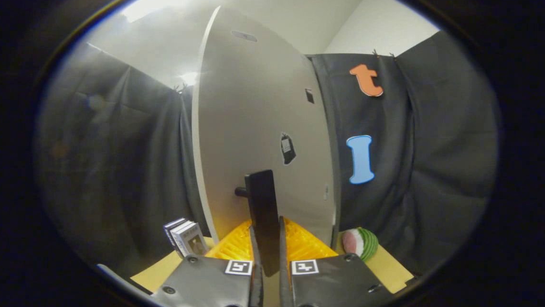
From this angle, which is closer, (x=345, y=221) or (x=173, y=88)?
(x=345, y=221)

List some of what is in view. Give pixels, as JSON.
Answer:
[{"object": "white cabinet door", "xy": [255, 121]}]

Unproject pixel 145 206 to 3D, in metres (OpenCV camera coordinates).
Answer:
(-0.705, 0.330, 0.603)

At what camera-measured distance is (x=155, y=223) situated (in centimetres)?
62.4

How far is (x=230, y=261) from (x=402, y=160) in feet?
3.369

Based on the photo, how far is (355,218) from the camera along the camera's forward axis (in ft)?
2.673

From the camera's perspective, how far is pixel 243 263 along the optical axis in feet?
0.207

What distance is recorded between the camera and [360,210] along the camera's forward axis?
0.804 meters

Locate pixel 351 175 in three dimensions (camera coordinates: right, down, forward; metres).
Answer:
(0.460, 0.146, 0.820)

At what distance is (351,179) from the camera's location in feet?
2.692

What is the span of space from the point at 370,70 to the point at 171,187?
153.4 cm

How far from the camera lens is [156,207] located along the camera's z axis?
670 mm

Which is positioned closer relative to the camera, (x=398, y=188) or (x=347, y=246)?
(x=347, y=246)

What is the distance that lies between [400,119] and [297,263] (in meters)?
1.018

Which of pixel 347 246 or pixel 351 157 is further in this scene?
pixel 351 157

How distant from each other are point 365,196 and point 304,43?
2.490 meters

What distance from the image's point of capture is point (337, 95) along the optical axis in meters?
0.815

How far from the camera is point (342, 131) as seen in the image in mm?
824
